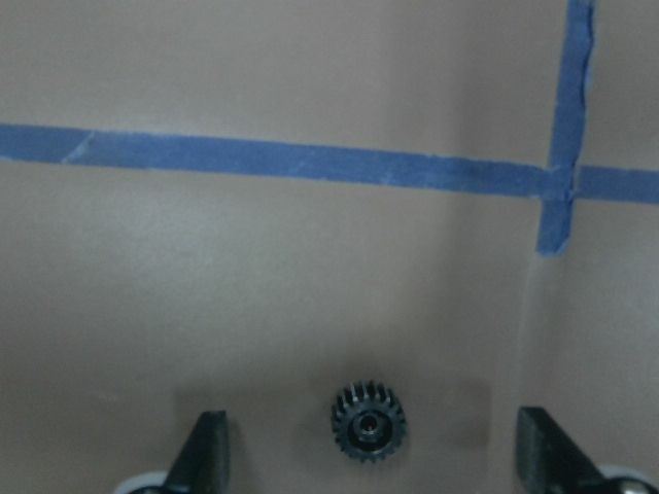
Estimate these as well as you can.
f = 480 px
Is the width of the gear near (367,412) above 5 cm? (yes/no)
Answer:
no
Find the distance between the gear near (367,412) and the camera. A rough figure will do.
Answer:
6 in
